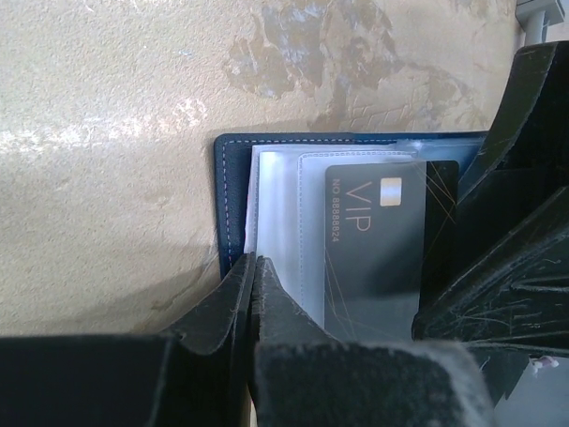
[request] Approach-axis distance from fingertips to the dark VIP credit card at (380,235), please.
[reply] 0.7 centimeters
[request] Would a move to the left bring the gripper in line with the dark VIP credit card at (380,235)?
[reply] No
